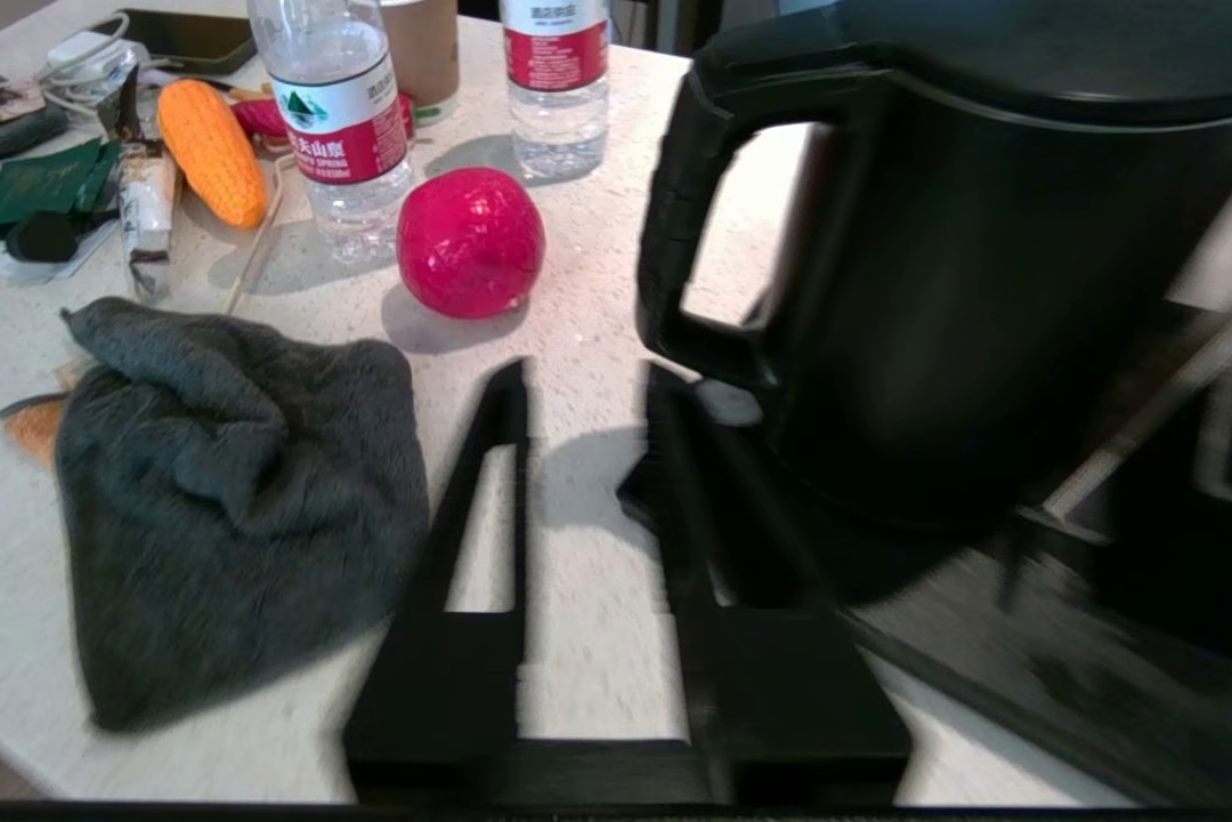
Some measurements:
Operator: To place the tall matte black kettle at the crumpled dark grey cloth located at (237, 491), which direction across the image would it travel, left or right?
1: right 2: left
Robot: 2
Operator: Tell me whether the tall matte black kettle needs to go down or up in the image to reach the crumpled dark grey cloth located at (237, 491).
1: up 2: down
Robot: 2
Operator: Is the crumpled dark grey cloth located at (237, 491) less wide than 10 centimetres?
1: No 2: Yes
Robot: 1
